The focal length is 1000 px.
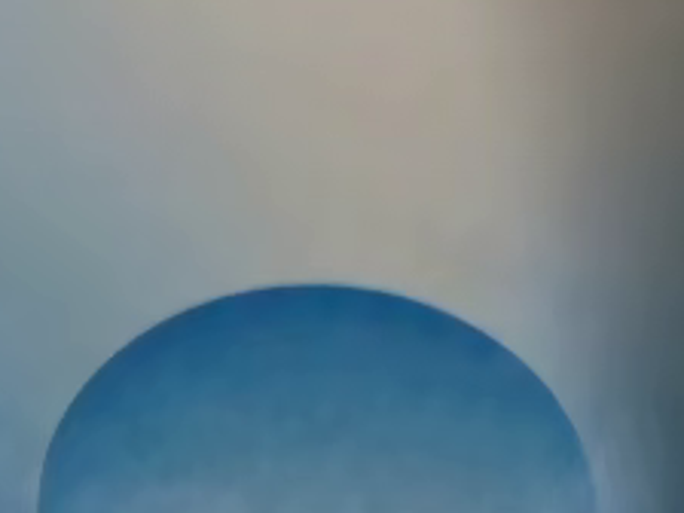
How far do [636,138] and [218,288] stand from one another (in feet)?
0.11

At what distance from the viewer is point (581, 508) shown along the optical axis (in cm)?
8.2

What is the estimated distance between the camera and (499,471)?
8.1 centimetres

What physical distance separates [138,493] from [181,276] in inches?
0.76

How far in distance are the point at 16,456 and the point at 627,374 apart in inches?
1.95

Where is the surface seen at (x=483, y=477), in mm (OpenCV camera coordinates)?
(12, 18, 81)

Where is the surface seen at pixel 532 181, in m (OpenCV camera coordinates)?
(0.014, -0.005, 0.073)

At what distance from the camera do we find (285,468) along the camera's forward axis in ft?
0.26

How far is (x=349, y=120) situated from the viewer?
0.07 m

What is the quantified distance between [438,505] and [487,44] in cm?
3.7

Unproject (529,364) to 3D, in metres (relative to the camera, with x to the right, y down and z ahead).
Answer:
(0.015, 0.009, 0.078)

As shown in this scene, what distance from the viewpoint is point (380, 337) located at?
3.04 inches

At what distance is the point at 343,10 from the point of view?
0.228ft

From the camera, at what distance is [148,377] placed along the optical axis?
0.255 ft

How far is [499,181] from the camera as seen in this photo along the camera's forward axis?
0.07 m

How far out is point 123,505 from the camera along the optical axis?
0.08 meters
